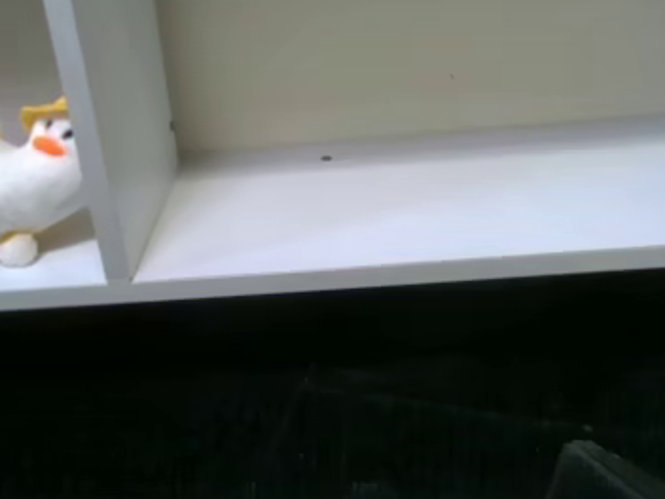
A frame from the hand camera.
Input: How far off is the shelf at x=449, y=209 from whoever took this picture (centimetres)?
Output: Approximately 37.4 cm
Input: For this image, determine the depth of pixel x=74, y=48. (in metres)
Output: Approximately 0.269 m
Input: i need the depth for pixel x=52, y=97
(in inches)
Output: Approximately 17.0 in
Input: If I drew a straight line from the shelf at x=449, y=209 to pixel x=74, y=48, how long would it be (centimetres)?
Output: Approximately 22.2 cm
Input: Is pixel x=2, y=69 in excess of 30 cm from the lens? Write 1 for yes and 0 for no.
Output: 1
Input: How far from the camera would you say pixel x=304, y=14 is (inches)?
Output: Approximately 17.3 in
